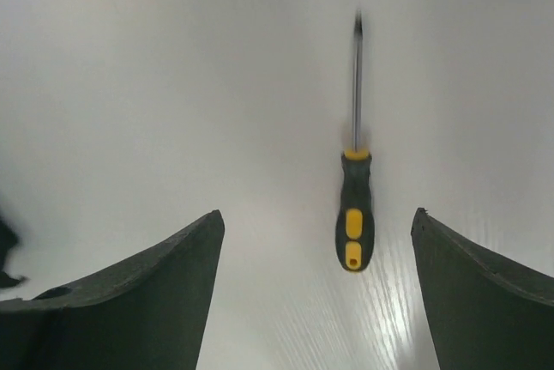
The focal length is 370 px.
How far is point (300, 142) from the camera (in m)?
0.228
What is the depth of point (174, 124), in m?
0.234
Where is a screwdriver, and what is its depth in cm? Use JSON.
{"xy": [356, 215], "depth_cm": 23.0}
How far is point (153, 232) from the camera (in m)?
0.283
